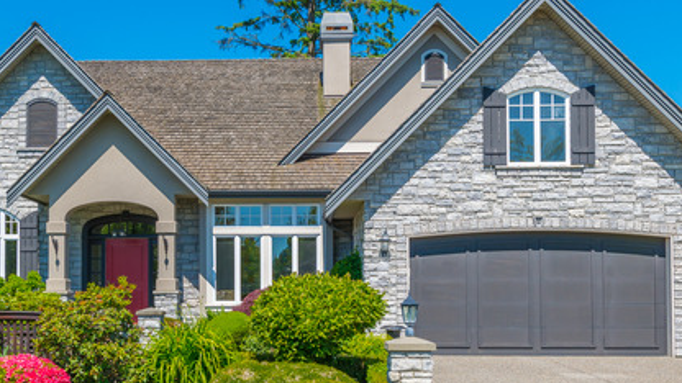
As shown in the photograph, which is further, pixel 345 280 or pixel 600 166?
pixel 600 166

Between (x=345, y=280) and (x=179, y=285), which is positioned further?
(x=179, y=285)

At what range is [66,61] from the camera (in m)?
21.4

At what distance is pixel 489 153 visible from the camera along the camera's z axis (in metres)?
18.1

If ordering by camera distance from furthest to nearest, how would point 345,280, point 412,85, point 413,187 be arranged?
point 412,85, point 413,187, point 345,280

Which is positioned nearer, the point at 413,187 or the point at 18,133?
the point at 413,187

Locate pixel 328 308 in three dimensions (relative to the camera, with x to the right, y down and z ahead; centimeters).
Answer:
(-16, 141, 1181)

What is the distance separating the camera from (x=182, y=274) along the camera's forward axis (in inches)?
797

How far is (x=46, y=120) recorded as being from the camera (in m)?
21.8

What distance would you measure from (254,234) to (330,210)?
2.91m

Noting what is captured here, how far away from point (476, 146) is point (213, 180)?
5.42 m

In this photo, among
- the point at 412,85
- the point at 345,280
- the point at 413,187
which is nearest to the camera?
the point at 345,280

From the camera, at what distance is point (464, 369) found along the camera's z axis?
15.6m

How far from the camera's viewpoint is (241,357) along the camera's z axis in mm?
12838

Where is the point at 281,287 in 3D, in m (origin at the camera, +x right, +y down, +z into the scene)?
(-0.76, 1.20, 12.23)

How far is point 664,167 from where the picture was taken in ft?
59.7

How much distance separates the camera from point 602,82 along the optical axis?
59.7 feet

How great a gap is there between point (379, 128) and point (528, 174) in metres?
4.04

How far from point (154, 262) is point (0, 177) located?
4.09 meters

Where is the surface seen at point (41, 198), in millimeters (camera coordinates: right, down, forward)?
(-6058, 155, 19263)

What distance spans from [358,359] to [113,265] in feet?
30.5

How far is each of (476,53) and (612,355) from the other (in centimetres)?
613

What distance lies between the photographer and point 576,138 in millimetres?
18205
